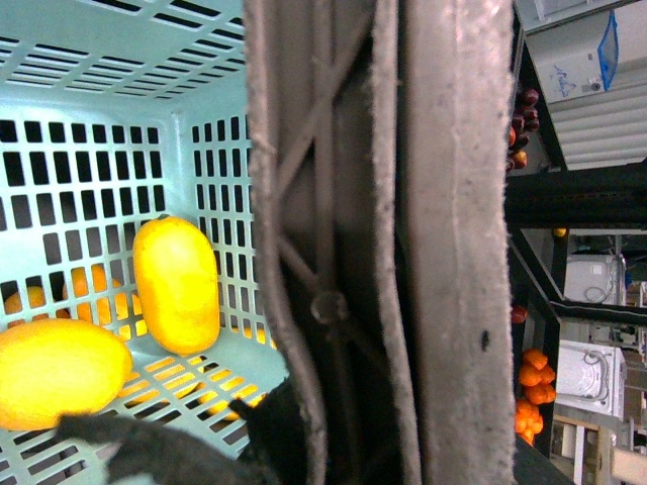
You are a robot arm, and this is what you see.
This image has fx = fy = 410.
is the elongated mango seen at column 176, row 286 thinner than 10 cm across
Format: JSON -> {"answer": true}
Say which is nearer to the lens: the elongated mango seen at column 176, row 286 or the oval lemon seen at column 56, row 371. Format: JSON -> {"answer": "oval lemon"}
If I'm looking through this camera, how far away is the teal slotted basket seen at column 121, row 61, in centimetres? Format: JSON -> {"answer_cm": 21.5}
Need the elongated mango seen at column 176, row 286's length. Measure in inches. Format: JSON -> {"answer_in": 4.2}
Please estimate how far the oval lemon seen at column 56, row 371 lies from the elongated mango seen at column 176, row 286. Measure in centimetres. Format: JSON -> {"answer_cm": 9.1}
